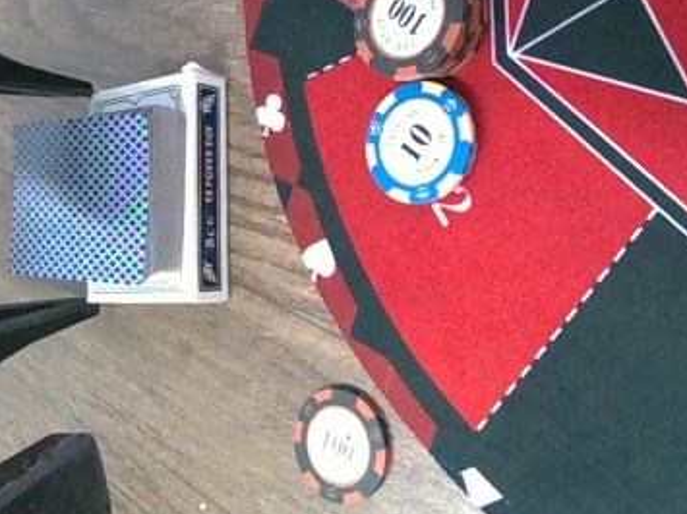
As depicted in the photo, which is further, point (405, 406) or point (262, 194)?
point (262, 194)

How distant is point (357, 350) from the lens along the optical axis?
0.265 m

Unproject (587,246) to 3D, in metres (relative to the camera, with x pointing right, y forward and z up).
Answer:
(0.071, 0.215, 0.003)

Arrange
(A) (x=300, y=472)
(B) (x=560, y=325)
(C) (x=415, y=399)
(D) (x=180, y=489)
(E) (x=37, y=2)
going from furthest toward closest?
(E) (x=37, y=2)
(D) (x=180, y=489)
(A) (x=300, y=472)
(C) (x=415, y=399)
(B) (x=560, y=325)

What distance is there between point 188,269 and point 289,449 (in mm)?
76

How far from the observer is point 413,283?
0.823ft

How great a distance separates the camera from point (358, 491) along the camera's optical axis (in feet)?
0.867

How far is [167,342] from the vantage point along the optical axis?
1.071ft

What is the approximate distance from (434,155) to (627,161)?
6.0 cm

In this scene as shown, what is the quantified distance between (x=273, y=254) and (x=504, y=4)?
125 millimetres

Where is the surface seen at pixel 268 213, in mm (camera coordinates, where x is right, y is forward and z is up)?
(-28, 293, 17)

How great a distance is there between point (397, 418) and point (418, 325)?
34 mm

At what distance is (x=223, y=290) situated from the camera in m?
0.297

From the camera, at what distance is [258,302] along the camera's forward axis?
11.64 inches

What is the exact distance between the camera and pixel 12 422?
1.293ft

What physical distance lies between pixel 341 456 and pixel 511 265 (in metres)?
0.093

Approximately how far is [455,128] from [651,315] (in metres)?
0.081

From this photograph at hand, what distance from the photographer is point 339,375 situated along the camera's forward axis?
273 mm

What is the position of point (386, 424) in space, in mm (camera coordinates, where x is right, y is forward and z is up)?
(15, 261, -57)

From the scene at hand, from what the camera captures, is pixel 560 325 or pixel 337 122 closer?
pixel 560 325

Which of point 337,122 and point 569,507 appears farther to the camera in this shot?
point 337,122

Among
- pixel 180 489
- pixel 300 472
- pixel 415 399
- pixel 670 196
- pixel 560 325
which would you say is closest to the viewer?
pixel 670 196

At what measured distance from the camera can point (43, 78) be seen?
30.6 cm
